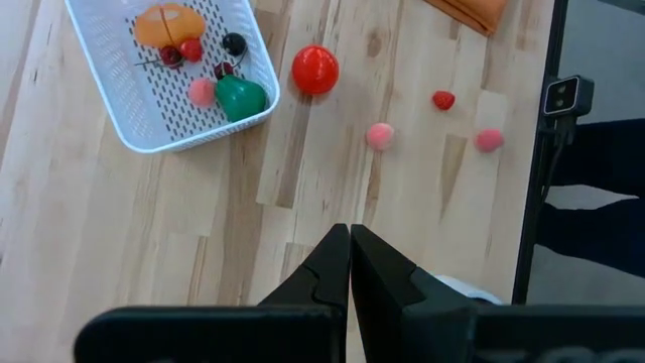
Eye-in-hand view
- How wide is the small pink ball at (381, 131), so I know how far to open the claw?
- 3.0 cm.
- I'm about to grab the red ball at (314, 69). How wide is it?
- 5.4 cm.
